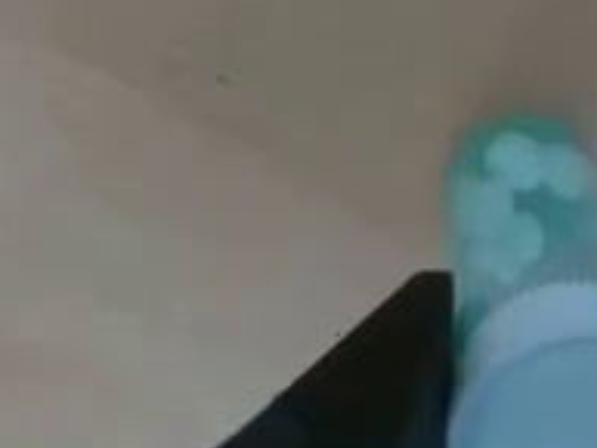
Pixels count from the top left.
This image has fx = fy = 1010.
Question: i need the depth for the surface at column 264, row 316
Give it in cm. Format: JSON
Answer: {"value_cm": 15.6}

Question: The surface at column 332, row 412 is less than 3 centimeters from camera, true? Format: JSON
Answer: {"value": false}

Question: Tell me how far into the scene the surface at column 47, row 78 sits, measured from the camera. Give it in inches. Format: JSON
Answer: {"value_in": 5.7}

